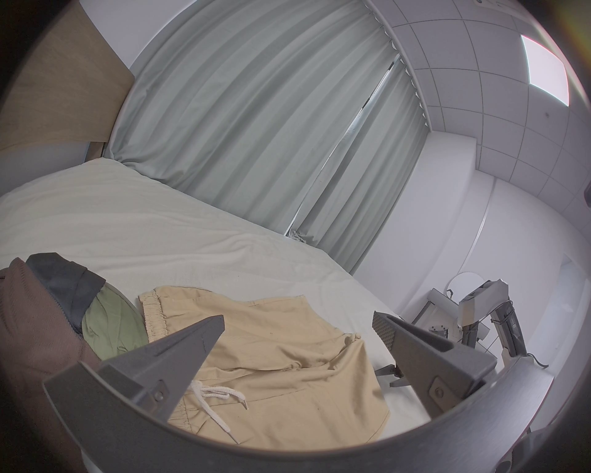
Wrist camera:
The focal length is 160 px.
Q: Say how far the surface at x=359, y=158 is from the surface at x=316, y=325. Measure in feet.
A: 4.8 feet
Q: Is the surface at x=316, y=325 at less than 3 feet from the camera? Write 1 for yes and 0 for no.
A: 1
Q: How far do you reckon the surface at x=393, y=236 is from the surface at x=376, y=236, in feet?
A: 0.8 feet
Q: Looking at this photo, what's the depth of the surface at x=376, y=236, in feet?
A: 6.9 feet
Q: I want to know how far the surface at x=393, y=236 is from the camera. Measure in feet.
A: 6.4 feet
